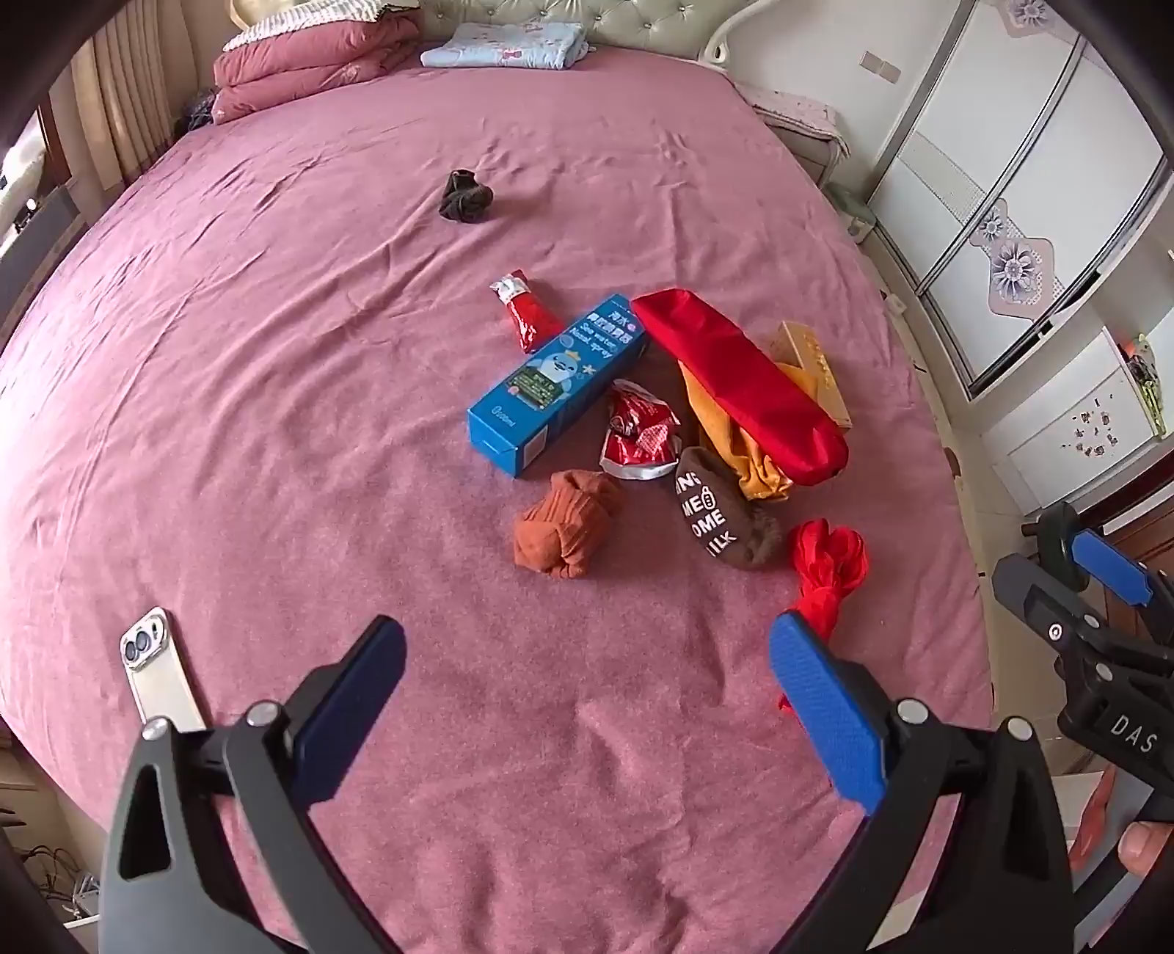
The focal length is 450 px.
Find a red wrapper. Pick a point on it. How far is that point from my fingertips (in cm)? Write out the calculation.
Where the fingertips would meet: at (587, 610), depth ≈ 13.1 cm
Red wrapper: at (642, 445), depth ≈ 31.9 cm
Forward = object depth - fingertip depth = 31.9 - 13.1 = 18.8 cm
Right of the fingertips ≈ 3.9 cm
Down from the fingertips ≈ -6.8 cm
Total distance = √(forward² + right² + down²) = √(18.8² + 3.9² + (-6.8)²) = 20.4 cm
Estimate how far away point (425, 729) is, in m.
0.240
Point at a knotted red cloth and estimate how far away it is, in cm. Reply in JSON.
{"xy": [829, 558], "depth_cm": 27.8}
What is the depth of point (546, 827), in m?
0.222
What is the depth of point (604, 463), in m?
0.308
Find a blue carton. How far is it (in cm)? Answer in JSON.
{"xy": [552, 389], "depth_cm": 29.9}
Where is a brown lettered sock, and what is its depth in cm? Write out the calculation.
Location: (727, 525)
Opposite edges: (693, 535), (741, 493)
Span in pixels = √((741 - 693)² + (535 - 493)²) = 64 px
Physical span ≈ 4.5 cm
Depth = focal length × physical span / span in pixels = 450 × 4.5 / 64 = 31.6 cm
